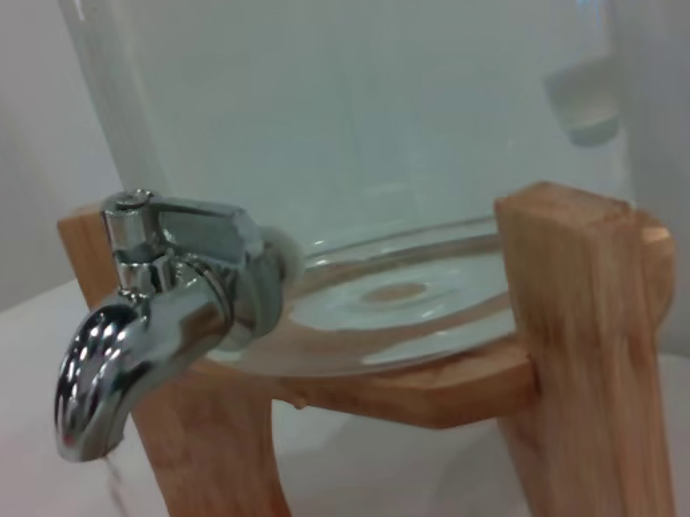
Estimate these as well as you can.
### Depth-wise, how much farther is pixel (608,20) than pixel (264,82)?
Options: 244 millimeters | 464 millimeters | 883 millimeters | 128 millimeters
128 millimeters

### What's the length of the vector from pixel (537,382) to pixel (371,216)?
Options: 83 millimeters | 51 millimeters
83 millimeters

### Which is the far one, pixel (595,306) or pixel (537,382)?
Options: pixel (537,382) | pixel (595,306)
pixel (537,382)

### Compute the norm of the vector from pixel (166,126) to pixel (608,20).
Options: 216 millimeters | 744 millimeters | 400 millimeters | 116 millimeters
216 millimeters

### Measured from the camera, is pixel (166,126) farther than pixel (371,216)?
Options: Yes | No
No

